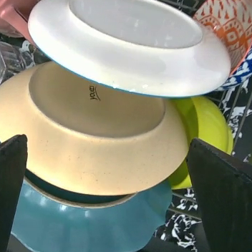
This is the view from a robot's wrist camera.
[request] side-to-side offset of the red-white patterned bowl near 231,16 from fingertips
[centimeters] Use a full sentence.
[reply] The lateral offset of the red-white patterned bowl near 231,16 from the gripper fingertips is 14.3 cm right.
[request] side-to-side offset of the white plate near 127,40 from fingertips
[centimeters] Use a full sentence.
[reply] The lateral offset of the white plate near 127,40 from the gripper fingertips is 1.7 cm right.
[request] How far off is the red-white patterned bowl near 231,16 from whoever took this picture? [centimeters] Use a full sentence.
[reply] Measured from the camera, the red-white patterned bowl near 231,16 is 31.8 cm away.
